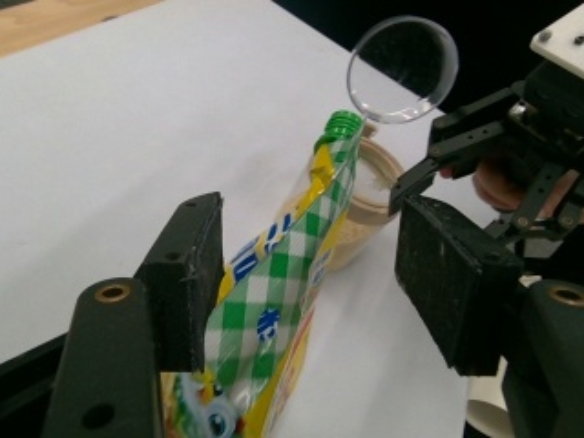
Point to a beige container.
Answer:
(373, 194)

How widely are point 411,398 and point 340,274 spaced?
0.112 meters

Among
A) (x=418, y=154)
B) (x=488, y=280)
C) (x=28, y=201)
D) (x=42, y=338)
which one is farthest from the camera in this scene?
(x=418, y=154)

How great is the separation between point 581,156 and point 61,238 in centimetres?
34.0

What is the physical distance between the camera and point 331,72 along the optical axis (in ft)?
1.794

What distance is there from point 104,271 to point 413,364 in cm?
25.4

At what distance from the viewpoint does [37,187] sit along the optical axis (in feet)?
0.957

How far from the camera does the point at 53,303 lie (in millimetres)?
250

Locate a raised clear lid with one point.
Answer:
(400,68)

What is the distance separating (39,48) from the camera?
0.374 metres

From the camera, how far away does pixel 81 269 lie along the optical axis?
27.0 cm

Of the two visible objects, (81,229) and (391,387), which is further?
(391,387)

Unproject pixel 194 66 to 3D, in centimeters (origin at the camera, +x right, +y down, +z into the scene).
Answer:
(-11.2, -17.4, 44.5)

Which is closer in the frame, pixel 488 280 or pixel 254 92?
pixel 488 280

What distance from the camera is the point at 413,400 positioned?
31.2 centimetres

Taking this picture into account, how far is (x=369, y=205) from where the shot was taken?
0.921 ft

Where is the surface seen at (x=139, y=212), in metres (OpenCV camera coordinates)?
(-0.123, -0.005, 0.313)

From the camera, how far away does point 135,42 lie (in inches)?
16.96

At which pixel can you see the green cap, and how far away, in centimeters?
(342, 123), 17.9 centimeters

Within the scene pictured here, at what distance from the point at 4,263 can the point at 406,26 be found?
0.318 m
